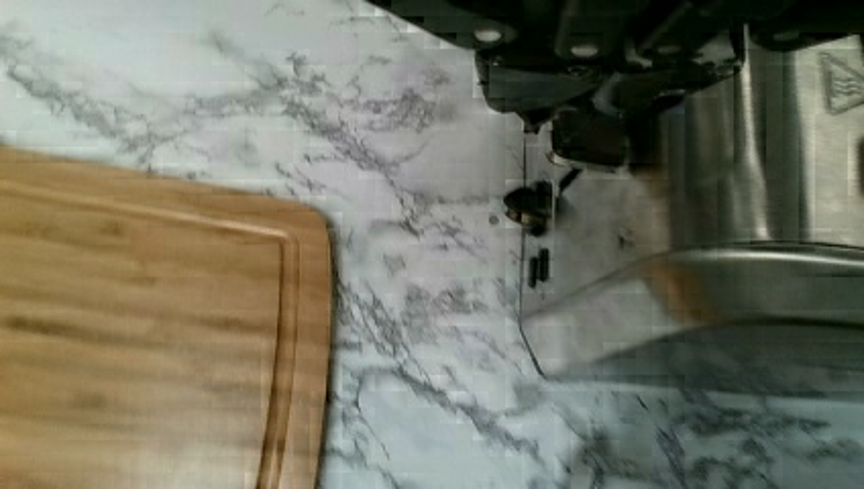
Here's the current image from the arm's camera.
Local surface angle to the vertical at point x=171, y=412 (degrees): 89
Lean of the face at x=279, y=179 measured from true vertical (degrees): 90
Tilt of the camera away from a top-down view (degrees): 18
